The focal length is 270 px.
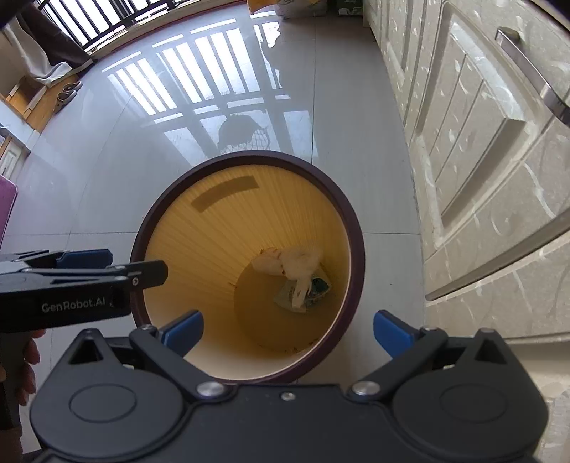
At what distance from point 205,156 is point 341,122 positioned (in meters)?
0.350

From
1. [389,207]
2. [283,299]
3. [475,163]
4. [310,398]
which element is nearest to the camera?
[310,398]

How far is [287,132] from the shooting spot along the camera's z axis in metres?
0.604

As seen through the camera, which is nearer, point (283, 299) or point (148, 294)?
point (148, 294)

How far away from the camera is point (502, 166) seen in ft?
0.509

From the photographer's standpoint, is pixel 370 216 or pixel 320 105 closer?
pixel 370 216

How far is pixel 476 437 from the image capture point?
0.106ft

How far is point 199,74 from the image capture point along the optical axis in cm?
78.9

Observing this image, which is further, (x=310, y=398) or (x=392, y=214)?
(x=392, y=214)

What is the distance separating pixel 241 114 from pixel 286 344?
593mm

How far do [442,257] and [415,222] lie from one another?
0.623 feet

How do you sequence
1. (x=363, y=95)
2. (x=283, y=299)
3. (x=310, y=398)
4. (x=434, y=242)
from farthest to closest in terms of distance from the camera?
1. (x=363, y=95)
2. (x=283, y=299)
3. (x=434, y=242)
4. (x=310, y=398)

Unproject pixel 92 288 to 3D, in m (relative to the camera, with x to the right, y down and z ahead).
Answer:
(-0.094, 0.019, 0.099)

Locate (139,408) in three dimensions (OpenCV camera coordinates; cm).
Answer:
(-3.3, 3.5, 4.3)

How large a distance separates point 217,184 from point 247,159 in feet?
0.172

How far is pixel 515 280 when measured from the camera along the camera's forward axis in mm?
142

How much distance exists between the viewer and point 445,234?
29.2 cm

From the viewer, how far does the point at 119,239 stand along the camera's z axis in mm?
593

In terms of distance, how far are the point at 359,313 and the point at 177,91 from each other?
0.921 metres

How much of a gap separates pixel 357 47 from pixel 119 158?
888mm

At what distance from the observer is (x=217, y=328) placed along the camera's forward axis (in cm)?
36.9

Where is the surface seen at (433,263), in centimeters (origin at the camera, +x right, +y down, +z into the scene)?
(20.1, 2.2, 33.7)

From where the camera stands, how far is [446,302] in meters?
0.280
